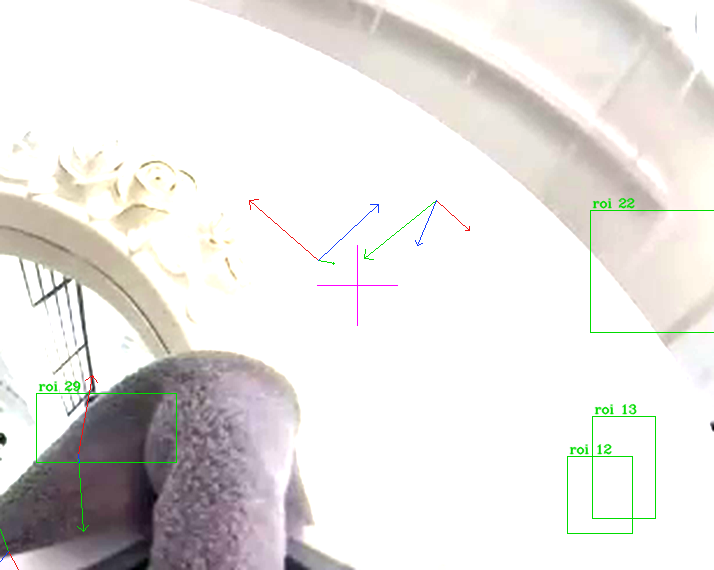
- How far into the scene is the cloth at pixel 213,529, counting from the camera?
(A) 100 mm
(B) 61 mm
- B
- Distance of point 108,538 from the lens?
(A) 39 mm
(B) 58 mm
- B
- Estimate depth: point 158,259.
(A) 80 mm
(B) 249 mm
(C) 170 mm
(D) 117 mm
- C
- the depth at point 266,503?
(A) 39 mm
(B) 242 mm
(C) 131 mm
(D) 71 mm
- D
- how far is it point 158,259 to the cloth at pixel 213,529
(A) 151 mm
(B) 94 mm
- A
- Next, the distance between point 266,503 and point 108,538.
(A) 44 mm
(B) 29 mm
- A
